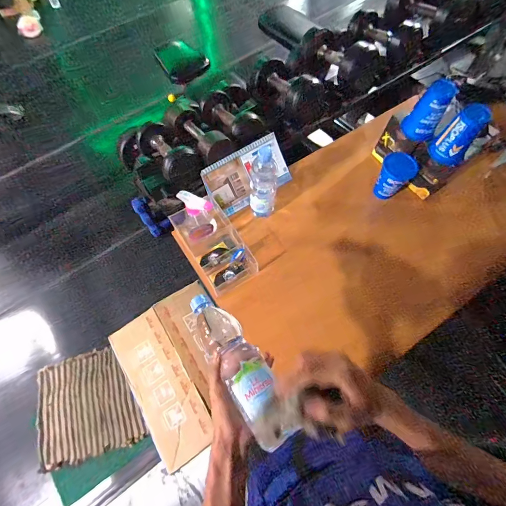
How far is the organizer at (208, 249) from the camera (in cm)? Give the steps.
Endpoints: (181, 191), (242, 280)
Physical span: about 28.7 cm
Apparent span = sqrt((242 - 181)^2 + (280 - 191)^2) = 108 px
Focal length: about 300 px
Depth = focal length * physical span / apparent span = 300 * 28.7 / 108 = 79.7 cm
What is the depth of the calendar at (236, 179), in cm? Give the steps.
Endpoints: (208, 195), (282, 156)
Physical span: about 24.3 cm
Apparent span = sqrt((282 - 208)^2 + (195 - 156)^2) = 84 px
Depth = focal length * physical span / apparent span = 300 * 24.3 / 84 = 86.8 cm
